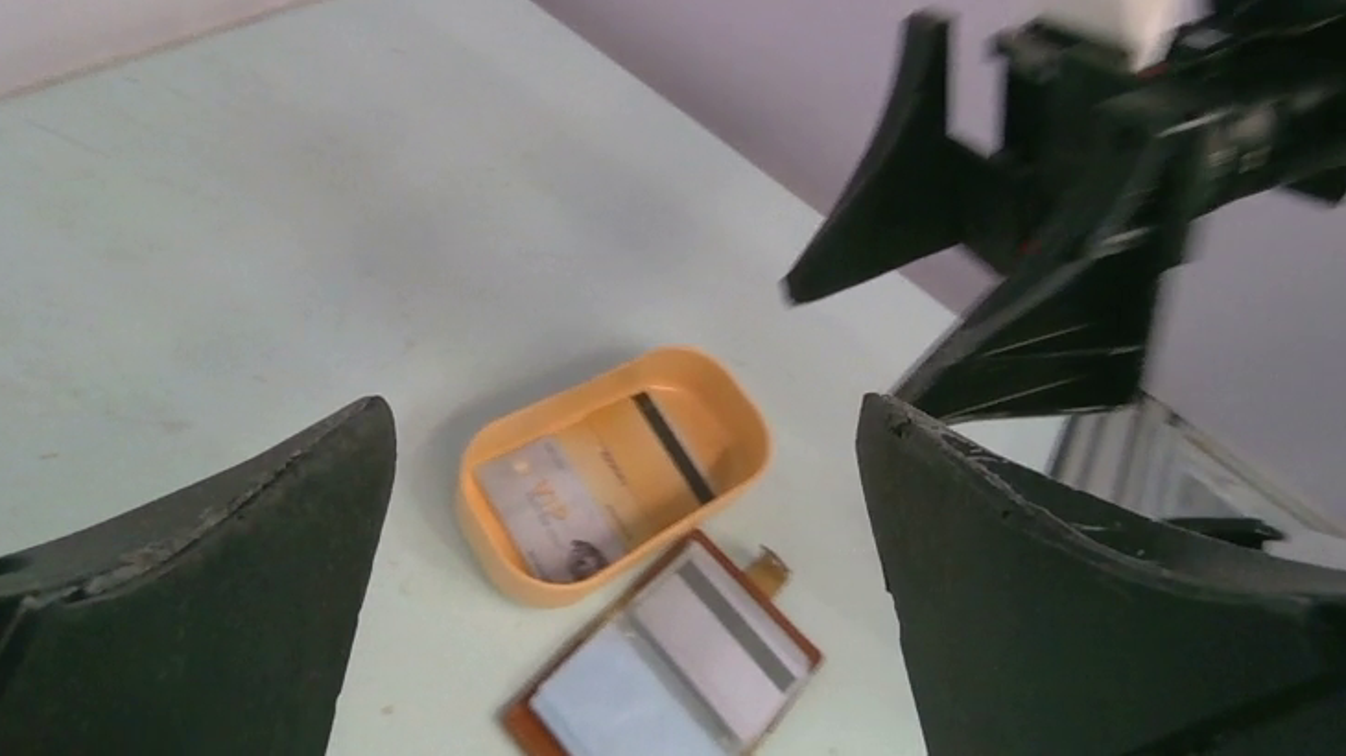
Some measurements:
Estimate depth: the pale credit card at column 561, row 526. 17.7 inches.
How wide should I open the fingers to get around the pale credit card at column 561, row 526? 2.1 inches.
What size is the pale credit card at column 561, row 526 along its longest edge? 3.3 inches.
